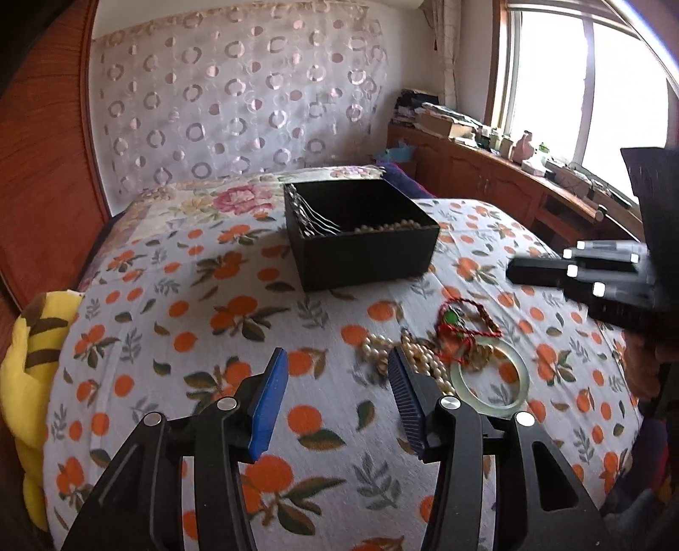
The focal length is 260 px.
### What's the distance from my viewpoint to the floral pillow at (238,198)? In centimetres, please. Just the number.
102.5

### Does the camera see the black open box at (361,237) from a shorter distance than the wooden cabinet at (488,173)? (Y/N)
Y

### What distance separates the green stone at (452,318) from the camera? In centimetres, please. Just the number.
20.8

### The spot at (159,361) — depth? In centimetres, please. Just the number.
16.3

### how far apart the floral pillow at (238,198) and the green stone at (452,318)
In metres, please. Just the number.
1.060

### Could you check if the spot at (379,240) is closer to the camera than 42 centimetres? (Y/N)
Y

